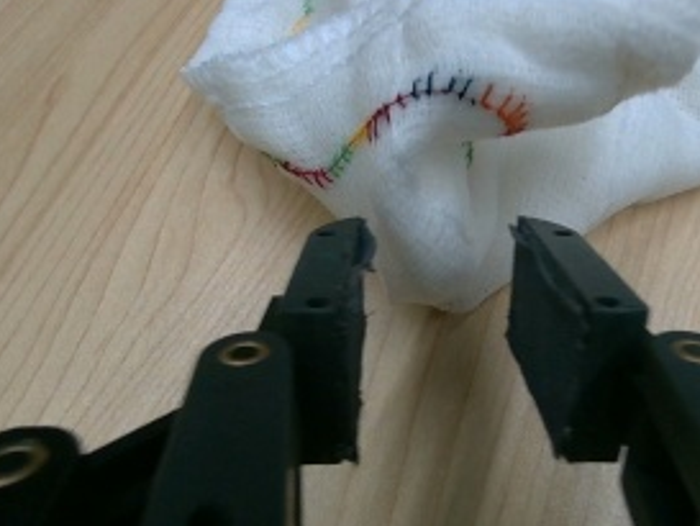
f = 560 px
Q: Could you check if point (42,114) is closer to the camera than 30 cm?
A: yes
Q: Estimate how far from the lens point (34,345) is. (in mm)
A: 141 mm
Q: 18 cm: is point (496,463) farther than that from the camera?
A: no
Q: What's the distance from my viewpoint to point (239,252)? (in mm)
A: 143 mm
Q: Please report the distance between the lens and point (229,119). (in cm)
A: 12.6 cm
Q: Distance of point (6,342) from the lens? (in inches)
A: 5.6 in
